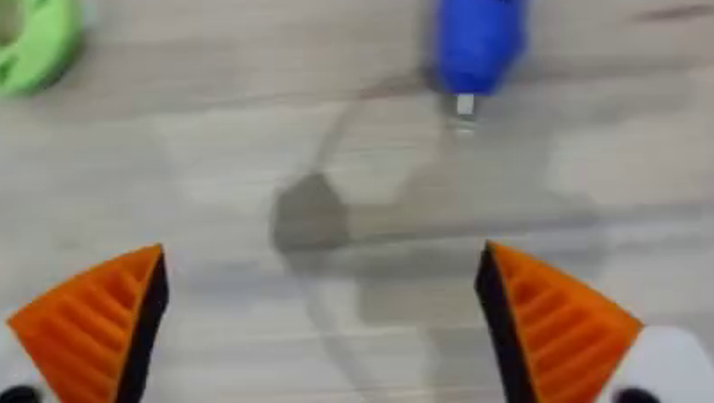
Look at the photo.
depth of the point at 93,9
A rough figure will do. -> approx. 16 inches
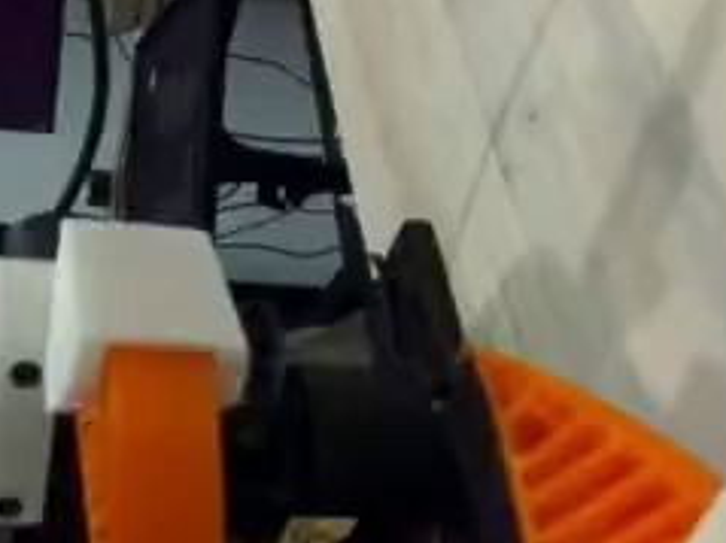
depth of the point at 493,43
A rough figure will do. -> approx. 18 inches
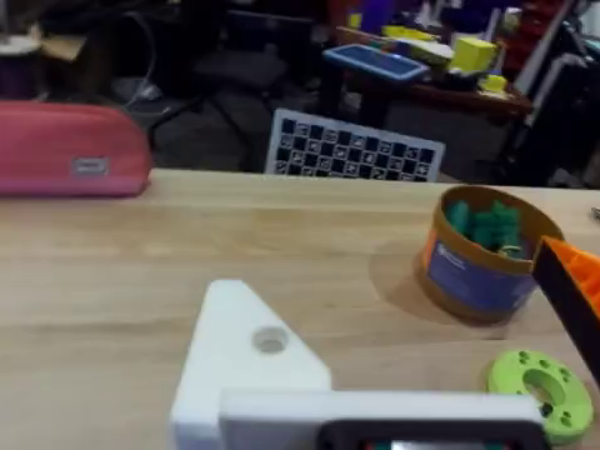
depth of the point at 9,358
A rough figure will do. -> approx. 15 inches
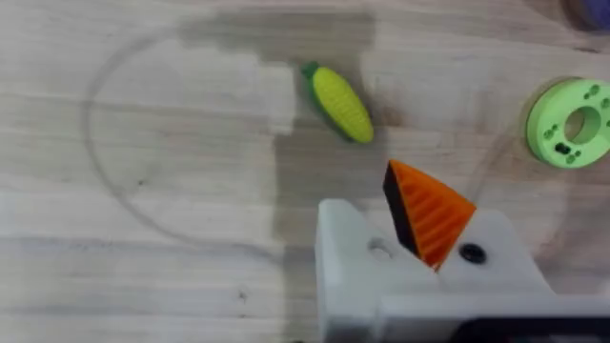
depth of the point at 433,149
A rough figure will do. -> approx. 14 inches
